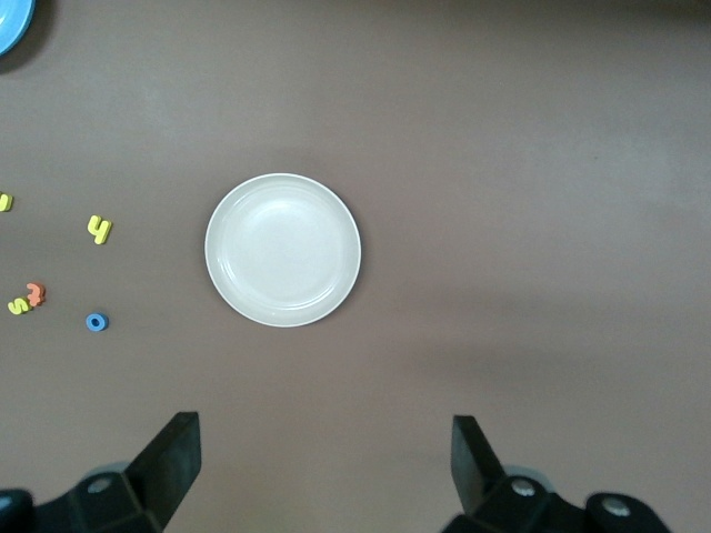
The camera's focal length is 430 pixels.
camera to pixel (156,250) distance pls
22.5 inches
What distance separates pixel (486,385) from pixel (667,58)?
19.2 inches
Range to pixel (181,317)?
23.2 inches
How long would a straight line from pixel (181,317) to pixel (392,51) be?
17.5 inches
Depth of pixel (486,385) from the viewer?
24.1 inches
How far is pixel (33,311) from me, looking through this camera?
23.0 inches
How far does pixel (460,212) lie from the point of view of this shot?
22.4 inches
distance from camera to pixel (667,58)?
21.2 inches
